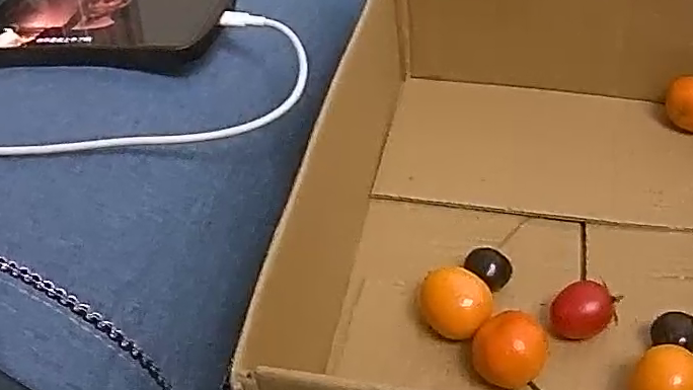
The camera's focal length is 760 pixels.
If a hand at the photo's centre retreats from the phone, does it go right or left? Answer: Right.
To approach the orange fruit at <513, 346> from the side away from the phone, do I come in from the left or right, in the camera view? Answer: Right.
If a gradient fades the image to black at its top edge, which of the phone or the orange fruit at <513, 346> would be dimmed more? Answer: The phone.
